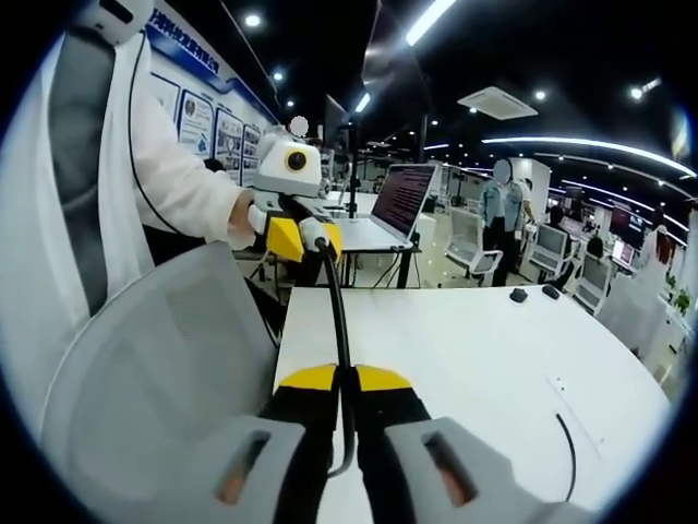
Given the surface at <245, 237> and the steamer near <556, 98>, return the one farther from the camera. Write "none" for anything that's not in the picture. none
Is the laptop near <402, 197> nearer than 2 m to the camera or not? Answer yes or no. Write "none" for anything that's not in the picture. yes
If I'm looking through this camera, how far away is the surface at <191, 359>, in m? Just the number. 0.22
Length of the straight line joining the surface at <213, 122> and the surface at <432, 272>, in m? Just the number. 3.22
